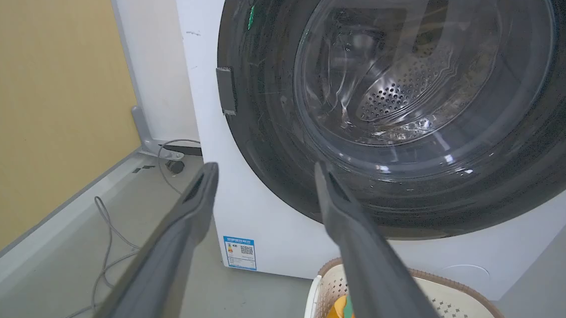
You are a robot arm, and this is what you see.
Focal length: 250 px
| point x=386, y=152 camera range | 417 millimetres |
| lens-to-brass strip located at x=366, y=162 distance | Brass strip not visible |
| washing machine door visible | YES |
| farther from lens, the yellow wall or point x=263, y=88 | The yellow wall |
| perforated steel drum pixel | x=404, y=88 |
